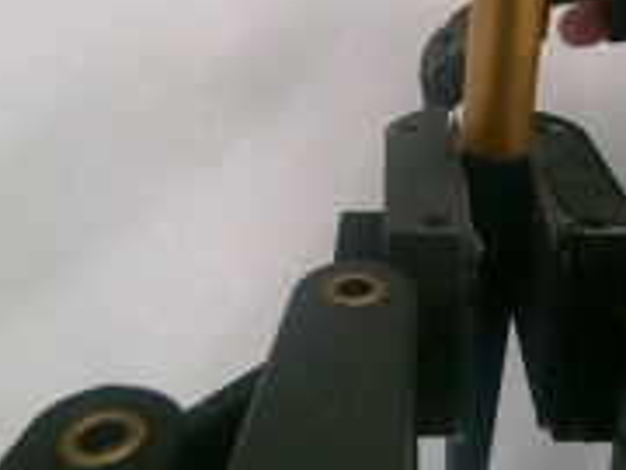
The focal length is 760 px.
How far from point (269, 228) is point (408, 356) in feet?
0.534

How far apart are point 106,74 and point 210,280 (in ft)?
0.235

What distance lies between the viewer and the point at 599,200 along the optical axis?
82 mm

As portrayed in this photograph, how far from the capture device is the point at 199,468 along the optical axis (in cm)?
6.8

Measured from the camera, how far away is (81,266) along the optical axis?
0.653 feet

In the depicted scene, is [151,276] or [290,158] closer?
[151,276]

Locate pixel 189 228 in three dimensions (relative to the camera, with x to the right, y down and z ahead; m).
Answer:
(-0.034, -0.002, 0.216)

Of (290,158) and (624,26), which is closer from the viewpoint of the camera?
(624,26)

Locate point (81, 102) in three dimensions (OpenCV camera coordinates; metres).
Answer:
(-0.065, -0.038, 0.222)

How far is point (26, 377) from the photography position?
181 mm

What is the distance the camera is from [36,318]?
0.189 m

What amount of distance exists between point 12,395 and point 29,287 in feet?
0.086

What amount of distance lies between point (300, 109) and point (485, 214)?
0.167 metres

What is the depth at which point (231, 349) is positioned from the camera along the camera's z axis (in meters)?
0.204

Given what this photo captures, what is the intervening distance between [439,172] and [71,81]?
0.162 metres

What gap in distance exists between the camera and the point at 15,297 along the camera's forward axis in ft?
0.620

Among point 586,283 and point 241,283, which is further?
point 241,283

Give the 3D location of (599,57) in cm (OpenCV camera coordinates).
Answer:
(14.0, -8.7, 34.9)

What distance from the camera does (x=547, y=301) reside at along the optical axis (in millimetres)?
81

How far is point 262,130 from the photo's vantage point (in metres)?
0.244

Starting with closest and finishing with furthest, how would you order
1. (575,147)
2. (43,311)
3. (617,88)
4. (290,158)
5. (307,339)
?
(307,339) < (575,147) < (43,311) < (290,158) < (617,88)

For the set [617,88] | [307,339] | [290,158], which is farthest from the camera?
[617,88]
